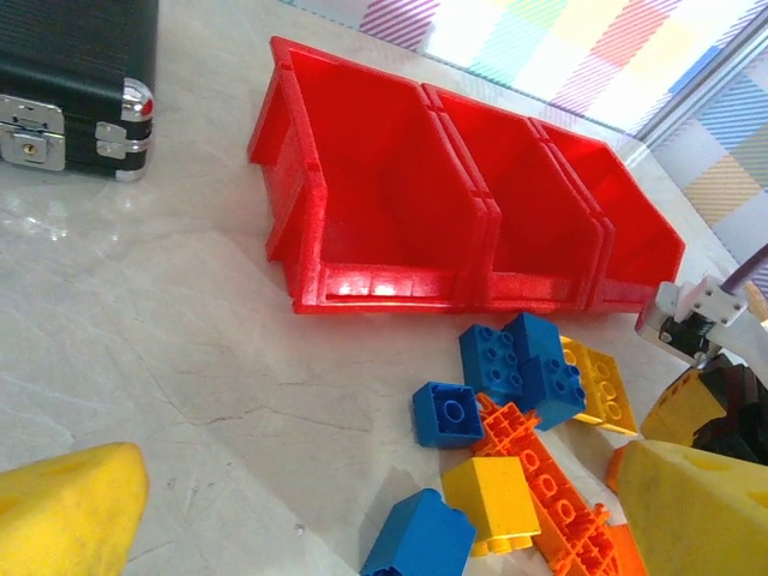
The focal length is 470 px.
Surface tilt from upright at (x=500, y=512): 89 degrees
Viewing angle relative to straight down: 47 degrees
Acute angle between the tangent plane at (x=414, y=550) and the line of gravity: 89 degrees
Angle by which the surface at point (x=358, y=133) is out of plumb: 10 degrees
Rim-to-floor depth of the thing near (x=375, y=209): 8 cm
